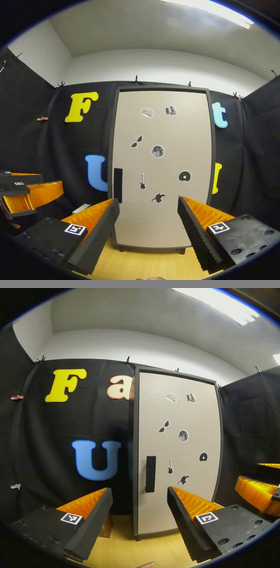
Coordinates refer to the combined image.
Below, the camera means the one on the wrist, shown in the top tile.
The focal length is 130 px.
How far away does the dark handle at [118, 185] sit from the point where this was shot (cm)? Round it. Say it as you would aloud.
Forty centimetres
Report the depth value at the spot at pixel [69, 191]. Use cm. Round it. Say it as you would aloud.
Eighty-three centimetres
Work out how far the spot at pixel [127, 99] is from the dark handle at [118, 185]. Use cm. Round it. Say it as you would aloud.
Thirty-seven centimetres
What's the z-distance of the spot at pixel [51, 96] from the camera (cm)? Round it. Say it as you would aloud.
Ninety-nine centimetres
